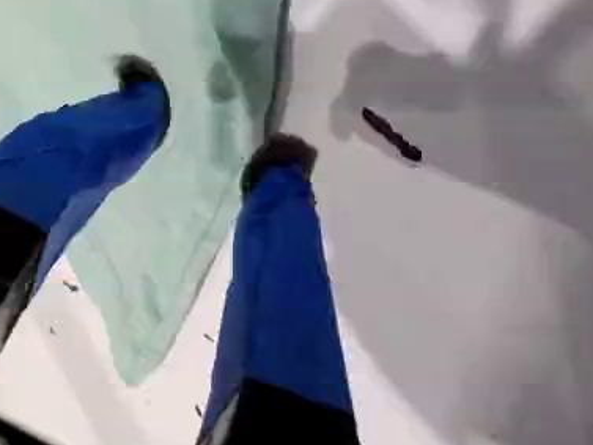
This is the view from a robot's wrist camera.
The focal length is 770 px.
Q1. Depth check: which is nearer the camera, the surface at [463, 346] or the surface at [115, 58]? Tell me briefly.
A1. Closer: the surface at [463, 346]

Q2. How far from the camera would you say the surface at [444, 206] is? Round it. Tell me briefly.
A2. The depth is 15 centimeters.

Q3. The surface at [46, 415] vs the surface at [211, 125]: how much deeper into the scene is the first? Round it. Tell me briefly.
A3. My estimate is 13 centimeters.

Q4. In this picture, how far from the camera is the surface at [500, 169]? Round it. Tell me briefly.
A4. It's 14 centimeters away.

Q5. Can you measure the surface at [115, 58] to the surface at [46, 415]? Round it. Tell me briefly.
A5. Straight line: 17 centimeters.

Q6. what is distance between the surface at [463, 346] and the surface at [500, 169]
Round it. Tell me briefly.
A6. Roughly 4 centimeters in a straight line.

